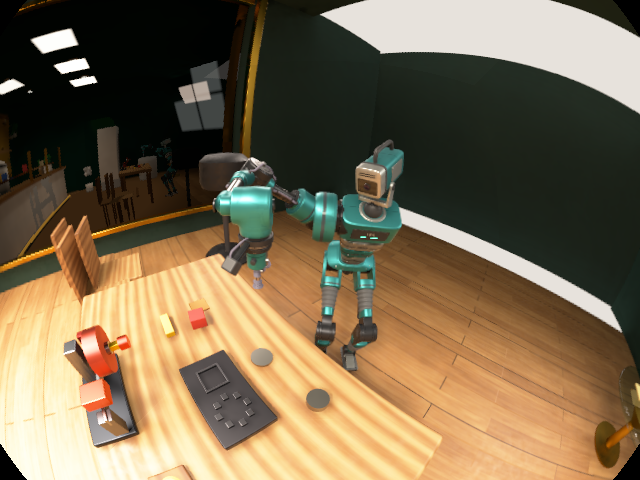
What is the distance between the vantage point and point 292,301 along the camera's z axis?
6.040 feet

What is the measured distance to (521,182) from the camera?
9.410ft

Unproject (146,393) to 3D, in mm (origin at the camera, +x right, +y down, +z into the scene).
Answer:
(-426, 377, 354)

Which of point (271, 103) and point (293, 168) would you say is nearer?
point (271, 103)

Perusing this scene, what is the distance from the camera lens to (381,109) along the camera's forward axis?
4.489 m

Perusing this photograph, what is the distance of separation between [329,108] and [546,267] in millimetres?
5056

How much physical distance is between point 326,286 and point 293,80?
10.638 feet

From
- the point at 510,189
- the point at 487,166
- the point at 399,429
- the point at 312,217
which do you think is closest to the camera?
the point at 399,429

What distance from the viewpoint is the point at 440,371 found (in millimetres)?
1249

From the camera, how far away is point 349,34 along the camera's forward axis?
3.111m

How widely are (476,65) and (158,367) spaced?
5485mm

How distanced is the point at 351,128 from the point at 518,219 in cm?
372.6

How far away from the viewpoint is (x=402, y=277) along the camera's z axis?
2.323 m

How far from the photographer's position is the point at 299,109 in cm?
321.9

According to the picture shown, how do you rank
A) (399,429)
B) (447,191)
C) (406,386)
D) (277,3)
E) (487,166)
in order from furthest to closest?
(447,191) → (487,166) → (277,3) → (406,386) → (399,429)

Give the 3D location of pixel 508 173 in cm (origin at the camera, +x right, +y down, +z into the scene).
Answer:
(340.3, -120.1, 301.4)

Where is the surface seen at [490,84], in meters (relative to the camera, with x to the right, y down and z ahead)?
(3.149, -2.872, 2.677)

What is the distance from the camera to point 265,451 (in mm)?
314

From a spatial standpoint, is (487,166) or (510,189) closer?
(510,189)

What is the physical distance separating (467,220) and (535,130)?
228.5cm

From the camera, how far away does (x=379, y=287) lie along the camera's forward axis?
2132 mm

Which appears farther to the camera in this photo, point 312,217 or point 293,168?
point 293,168

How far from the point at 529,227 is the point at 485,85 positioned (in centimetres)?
275.1
